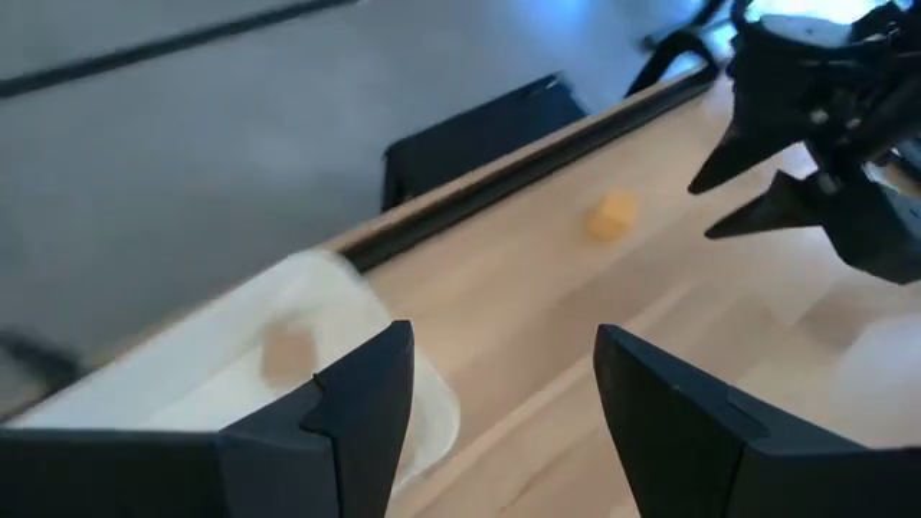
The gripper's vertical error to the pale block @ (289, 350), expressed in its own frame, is 0.100 metres down.
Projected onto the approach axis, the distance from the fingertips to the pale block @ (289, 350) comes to 0.166 metres.
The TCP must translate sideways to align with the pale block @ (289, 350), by 0.124 metres left.
